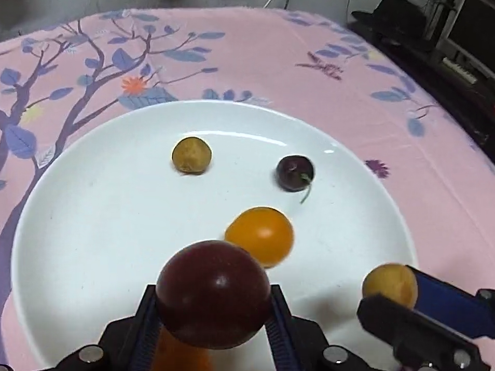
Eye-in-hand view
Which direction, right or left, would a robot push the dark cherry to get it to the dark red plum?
Left
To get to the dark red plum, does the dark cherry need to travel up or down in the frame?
Down
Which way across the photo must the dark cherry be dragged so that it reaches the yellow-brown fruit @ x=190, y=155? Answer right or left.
Left
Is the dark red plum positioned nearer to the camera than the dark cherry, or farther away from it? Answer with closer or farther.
Closer
